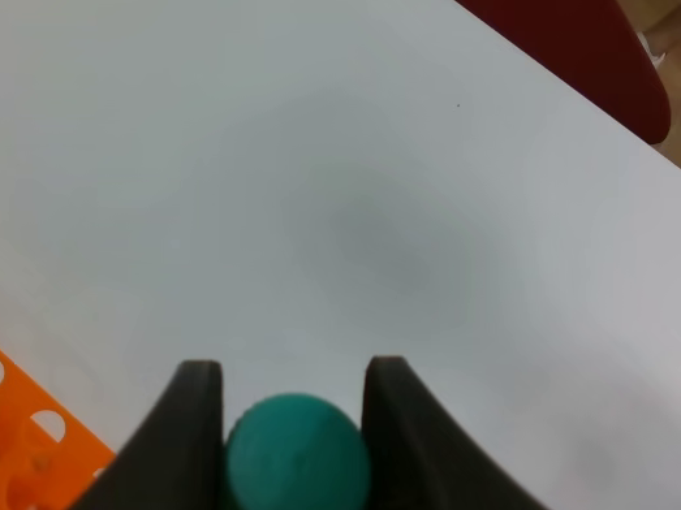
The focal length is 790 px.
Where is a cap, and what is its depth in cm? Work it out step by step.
Pixel: (297, 472)
Edges: (224, 462), (369, 462)
Size in the image = 369 - 224 = 145 px
Physical size ≈ 2.0 cm
Distance = focal length * physical size / size in the image = 790 * 2.0 / 145 = 10.9 cm
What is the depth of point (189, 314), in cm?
42.4
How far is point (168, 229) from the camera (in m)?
0.450
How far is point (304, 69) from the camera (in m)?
0.557
